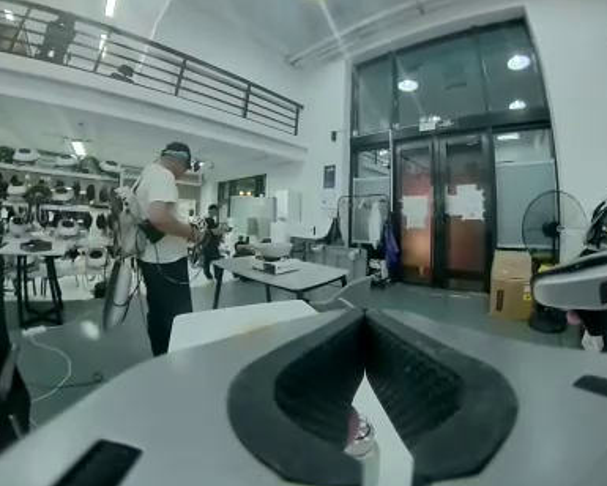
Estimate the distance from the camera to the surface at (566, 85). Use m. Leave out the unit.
1.36
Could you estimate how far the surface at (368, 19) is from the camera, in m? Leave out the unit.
2.79
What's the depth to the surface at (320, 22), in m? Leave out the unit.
3.14
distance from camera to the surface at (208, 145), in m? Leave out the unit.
3.64
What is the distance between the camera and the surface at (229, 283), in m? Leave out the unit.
3.72
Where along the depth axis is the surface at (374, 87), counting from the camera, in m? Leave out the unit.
3.58
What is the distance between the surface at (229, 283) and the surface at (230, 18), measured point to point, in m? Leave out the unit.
4.44
